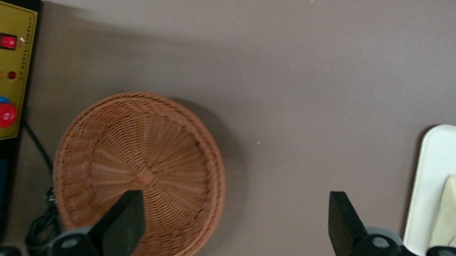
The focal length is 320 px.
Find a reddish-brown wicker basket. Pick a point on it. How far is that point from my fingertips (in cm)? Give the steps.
Where the fingertips would meet: at (238, 196), depth ≈ 16.3 cm
Reddish-brown wicker basket: at (136, 140), depth ≈ 54.5 cm
Ahead = object depth - fingertip depth = 54.5 - 16.3 = 38.2 cm
Right of the fingertips ≈ -20.6 cm
Down from the fingertips ≈ 2.6 cm
Distance = √(ahead² + right² + down²) = √(38.2² + (-20.6)² + 2.6²) = 43.5 cm
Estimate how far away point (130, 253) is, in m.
0.13
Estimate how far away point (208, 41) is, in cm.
54.5
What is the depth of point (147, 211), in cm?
54.6
